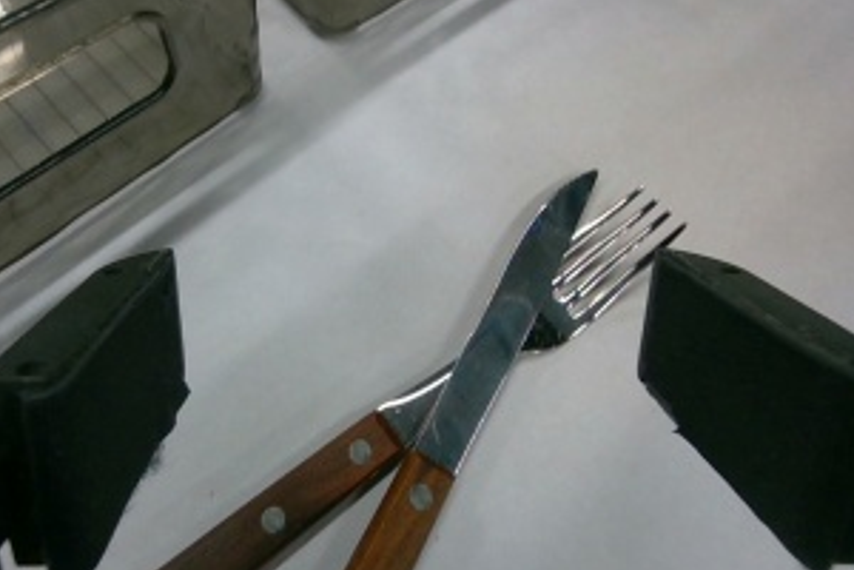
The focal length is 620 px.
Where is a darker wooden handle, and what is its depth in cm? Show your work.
Location: (357, 457)
Endpoints: (261, 493), (295, 538)
Size in the image = √((295 - 261)² + (538 - 493)²) = 56 px
Real size ≈ 1.4 cm
Depth = focal length × real size / size in the image = 620 × 1.4 / 56 = 15.5 cm
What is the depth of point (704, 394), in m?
0.083
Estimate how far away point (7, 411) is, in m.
0.062
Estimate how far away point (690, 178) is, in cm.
21.2
